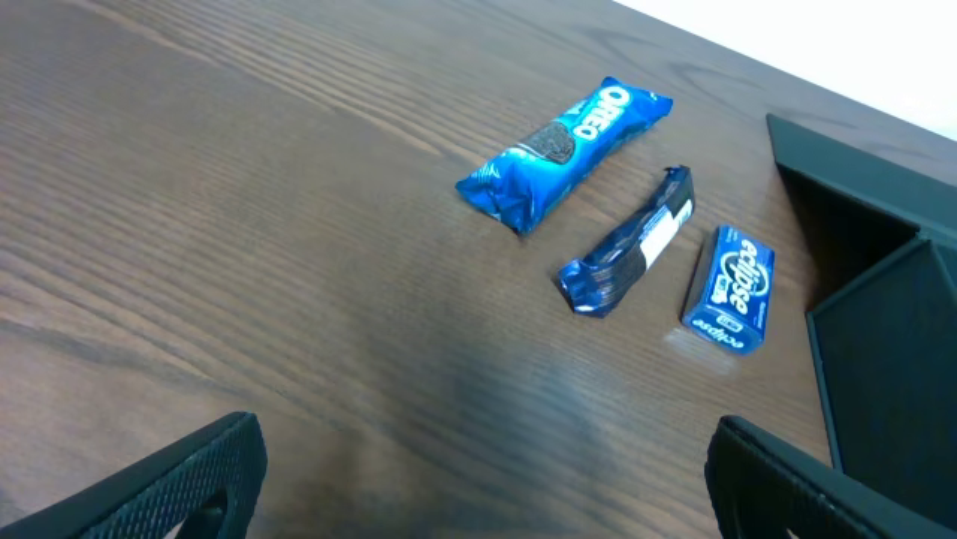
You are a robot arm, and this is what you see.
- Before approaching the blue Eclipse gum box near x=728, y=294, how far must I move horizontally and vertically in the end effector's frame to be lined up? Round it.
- right: 14 centimetres / down: 6 centimetres
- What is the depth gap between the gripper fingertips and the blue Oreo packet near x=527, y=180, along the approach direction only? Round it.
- 18 centimetres
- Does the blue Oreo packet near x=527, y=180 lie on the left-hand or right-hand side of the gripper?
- right
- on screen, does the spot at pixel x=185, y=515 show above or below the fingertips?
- below
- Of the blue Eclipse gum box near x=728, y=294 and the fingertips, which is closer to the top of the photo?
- the blue Eclipse gum box near x=728, y=294
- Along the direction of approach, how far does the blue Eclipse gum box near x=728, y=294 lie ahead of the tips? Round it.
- 16 centimetres
